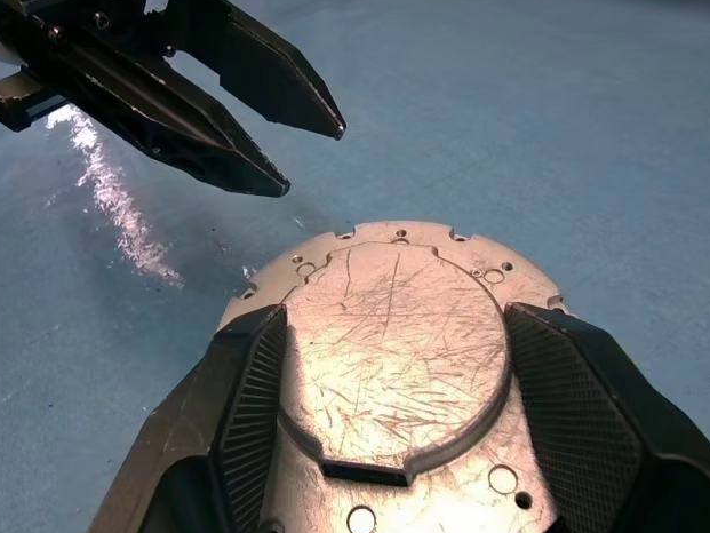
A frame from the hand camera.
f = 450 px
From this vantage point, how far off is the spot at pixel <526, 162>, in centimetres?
22.8 cm
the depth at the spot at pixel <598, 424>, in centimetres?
6.8 cm
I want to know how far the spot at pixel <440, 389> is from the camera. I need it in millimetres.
91 mm
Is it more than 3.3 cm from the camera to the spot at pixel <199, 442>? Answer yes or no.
yes
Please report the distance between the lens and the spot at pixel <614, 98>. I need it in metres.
0.268 m
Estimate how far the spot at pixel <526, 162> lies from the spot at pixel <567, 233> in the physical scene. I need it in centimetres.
5.3 cm
